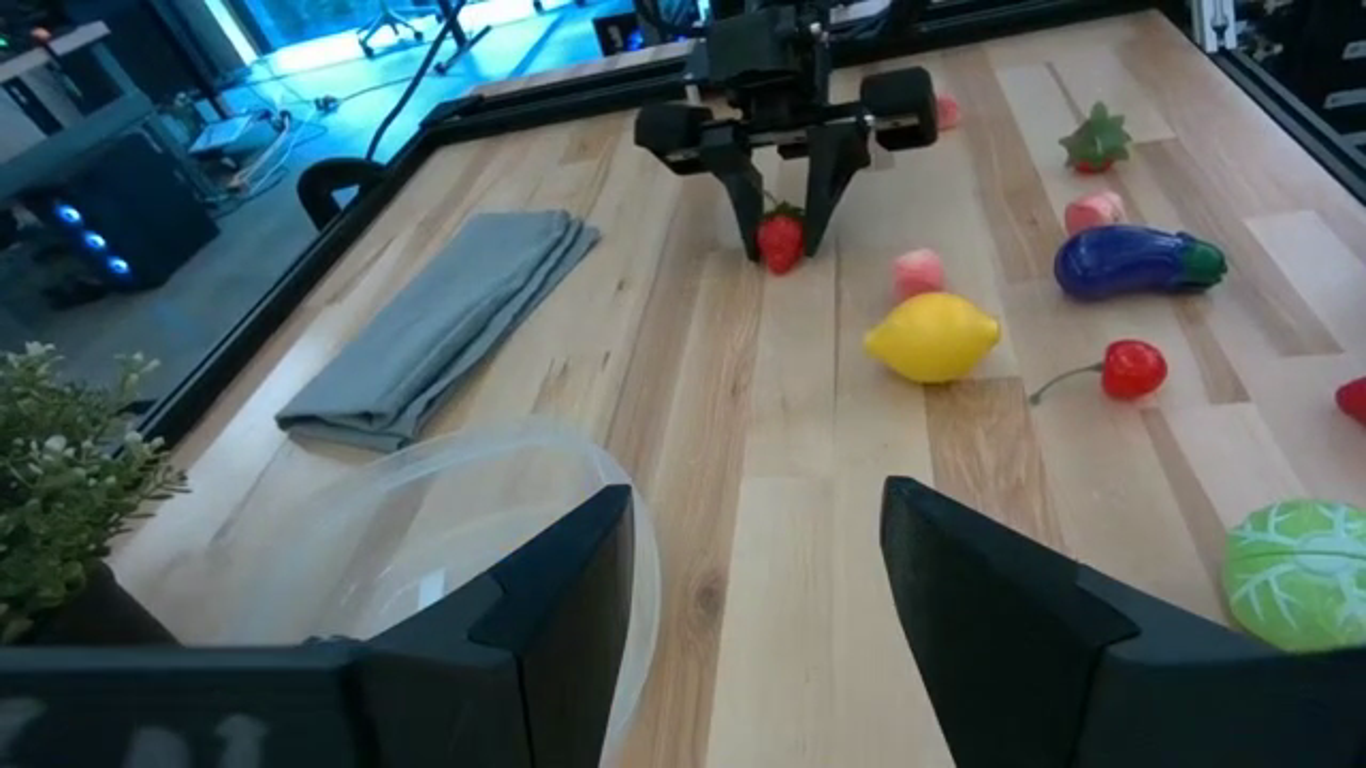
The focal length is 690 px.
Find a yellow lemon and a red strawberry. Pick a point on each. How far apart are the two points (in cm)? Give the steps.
Yellow lemon: at (935, 333), depth ~ 32.6 cm
Red strawberry: at (780, 227), depth ~ 44.1 cm
Gap across the image ~ 9.7 cm
Depth gap = 44.1 - 32.6 = 11.5 cm
Total distance = sqrt(gap across the image**2 + depth gap**2) = sqrt(9.7**2 + 11.5**2) = 15.0 cm
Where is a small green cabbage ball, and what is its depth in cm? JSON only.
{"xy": [1296, 545], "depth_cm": 21.3}
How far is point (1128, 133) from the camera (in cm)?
47.0
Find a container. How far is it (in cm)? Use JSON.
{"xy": [400, 532], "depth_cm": 36.3}
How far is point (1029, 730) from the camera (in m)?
0.067
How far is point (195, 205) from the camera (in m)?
3.103
